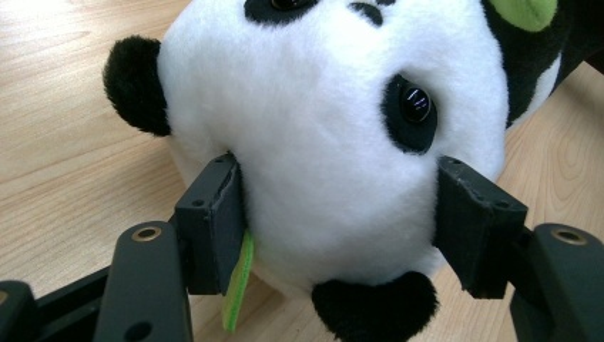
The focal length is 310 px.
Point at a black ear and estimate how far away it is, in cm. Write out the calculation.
Location: (134, 86)
Endpoints: (129, 38), (138, 128)
Apparent size = √((138 − 129)² + (128 − 38)²) = 90 px
True size ≈ 2.8 cm
Depth = focal length × true size ÷ apparent size = 310 × 2.8 ÷ 90 = 9.6 cm
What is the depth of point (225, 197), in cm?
7.7
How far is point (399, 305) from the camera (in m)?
0.08
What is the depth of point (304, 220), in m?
0.08
